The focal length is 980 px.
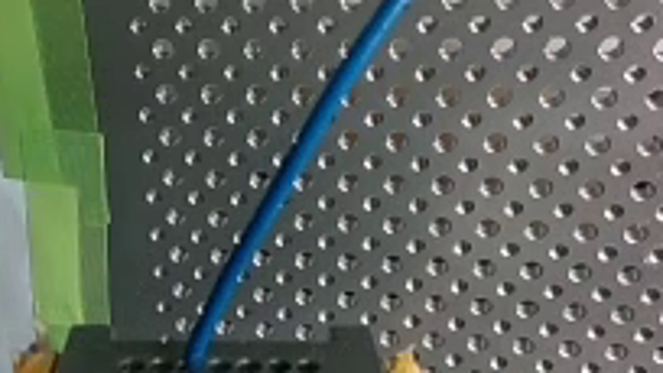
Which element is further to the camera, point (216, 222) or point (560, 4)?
point (216, 222)

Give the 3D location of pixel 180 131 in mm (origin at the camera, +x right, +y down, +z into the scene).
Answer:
(-67, -25, 434)

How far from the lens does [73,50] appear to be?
1.385 feet

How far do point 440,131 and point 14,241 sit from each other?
0.693 ft

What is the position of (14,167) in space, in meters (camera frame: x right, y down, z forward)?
(-0.149, -0.010, 0.448)

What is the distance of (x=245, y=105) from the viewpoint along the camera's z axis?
0.426 meters

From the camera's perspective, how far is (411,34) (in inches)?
16.07

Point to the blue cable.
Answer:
(342, 92)

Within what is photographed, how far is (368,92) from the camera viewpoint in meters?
0.420

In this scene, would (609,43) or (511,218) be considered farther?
(511,218)

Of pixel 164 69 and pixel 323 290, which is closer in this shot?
pixel 164 69

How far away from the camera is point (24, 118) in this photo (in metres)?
0.437

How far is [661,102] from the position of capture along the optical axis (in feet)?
1.365

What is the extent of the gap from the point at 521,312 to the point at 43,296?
23.1 centimetres

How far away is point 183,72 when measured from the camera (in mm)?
425

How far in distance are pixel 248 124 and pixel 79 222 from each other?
9.9 centimetres

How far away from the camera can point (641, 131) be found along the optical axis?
1.372 ft

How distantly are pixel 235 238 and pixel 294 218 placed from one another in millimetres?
30
